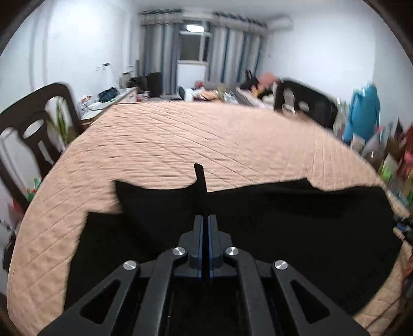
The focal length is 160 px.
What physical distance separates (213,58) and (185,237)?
14.319ft

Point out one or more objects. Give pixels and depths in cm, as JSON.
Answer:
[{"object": "pants", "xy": [258, 220], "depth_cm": 17.8}]

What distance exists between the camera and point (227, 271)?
0.219ft

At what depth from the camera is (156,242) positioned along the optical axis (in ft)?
0.451

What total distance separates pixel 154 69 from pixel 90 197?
4.253 meters

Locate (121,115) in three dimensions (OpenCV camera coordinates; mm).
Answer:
(-249, -189, 410)

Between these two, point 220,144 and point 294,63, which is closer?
point 220,144

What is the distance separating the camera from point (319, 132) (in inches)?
19.95

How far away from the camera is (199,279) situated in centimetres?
6.3

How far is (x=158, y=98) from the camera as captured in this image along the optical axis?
332.7cm

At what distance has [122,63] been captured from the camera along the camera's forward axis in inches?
88.00

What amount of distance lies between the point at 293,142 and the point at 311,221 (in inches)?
10.61

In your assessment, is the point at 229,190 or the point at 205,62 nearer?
the point at 229,190

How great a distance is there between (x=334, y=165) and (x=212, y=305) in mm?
434

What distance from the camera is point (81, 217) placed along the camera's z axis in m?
0.152

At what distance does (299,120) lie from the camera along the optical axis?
57.5 centimetres

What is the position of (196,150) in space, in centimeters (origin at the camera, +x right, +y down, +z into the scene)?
(-1.3, -5.1, 28.8)

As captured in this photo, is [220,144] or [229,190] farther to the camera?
[220,144]
